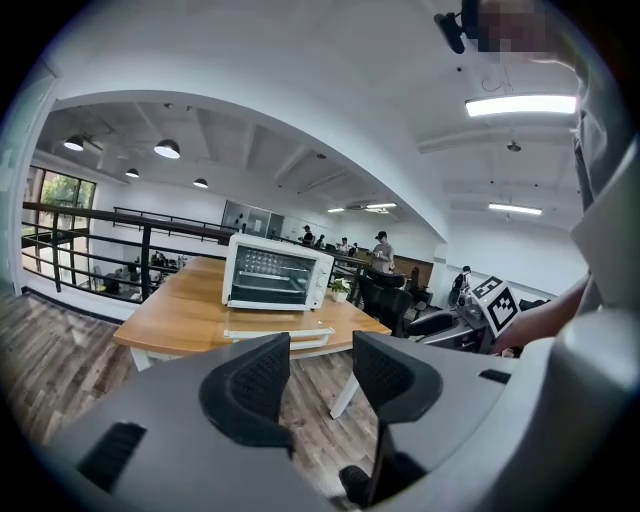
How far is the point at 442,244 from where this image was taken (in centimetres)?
379.5

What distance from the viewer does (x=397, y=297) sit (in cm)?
108.1

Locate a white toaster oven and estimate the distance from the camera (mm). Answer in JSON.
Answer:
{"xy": [276, 273], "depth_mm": 804}

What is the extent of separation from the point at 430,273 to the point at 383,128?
421.9 centimetres

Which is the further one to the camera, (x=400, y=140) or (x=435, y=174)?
(x=435, y=174)

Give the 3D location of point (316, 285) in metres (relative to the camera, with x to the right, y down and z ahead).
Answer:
(-0.009, 0.120, 0.658)

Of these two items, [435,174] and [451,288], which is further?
[451,288]

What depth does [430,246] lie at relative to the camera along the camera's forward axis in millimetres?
4104

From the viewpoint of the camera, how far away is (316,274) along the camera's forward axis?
0.649 meters

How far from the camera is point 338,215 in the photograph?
543.8cm

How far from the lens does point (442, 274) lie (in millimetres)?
3810

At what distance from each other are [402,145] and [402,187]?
788mm

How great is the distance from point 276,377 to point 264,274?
2.444ft

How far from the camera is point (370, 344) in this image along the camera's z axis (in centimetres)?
7.9

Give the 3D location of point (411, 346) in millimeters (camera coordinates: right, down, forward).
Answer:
(46, 44, 62)

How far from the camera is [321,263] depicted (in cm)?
64.6

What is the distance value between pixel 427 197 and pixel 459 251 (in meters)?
2.097

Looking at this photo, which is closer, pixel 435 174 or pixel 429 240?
pixel 435 174
